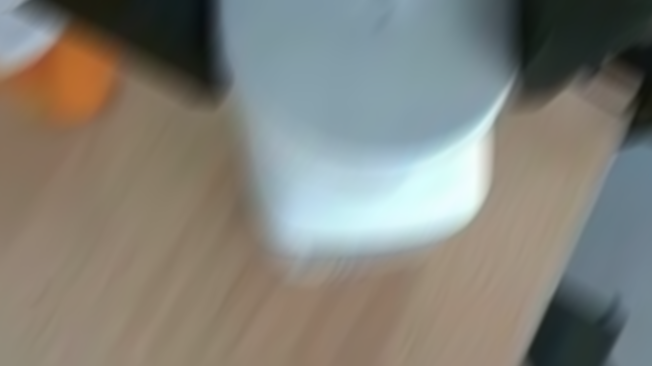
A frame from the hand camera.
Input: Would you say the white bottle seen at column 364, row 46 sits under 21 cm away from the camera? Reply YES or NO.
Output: YES
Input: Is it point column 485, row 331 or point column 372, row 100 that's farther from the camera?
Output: point column 485, row 331
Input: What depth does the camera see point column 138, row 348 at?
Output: 17.5 cm
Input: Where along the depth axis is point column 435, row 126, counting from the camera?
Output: 9.1 cm
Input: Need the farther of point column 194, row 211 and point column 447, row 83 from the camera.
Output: point column 194, row 211
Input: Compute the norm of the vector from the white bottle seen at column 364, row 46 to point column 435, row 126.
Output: 1.3 cm
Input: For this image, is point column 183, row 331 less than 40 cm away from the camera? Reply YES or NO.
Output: YES
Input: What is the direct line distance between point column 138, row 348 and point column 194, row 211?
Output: 3.2 cm
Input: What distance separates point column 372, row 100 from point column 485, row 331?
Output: 10.5 cm
